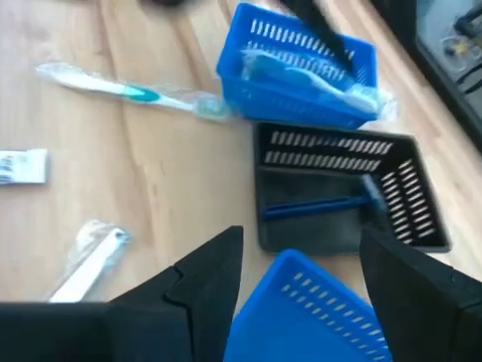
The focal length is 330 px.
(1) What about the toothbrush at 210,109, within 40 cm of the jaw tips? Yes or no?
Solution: Yes
